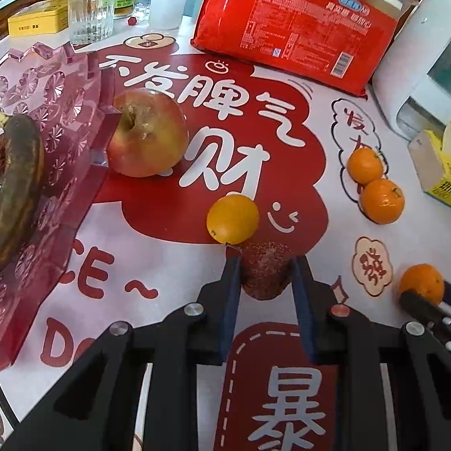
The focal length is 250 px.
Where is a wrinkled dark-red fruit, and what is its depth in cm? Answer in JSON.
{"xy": [264, 261], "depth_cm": 11.9}
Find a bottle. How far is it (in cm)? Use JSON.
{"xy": [163, 18], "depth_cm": 30.7}
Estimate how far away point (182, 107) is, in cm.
22.9
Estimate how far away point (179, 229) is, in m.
0.16
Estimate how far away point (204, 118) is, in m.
0.23
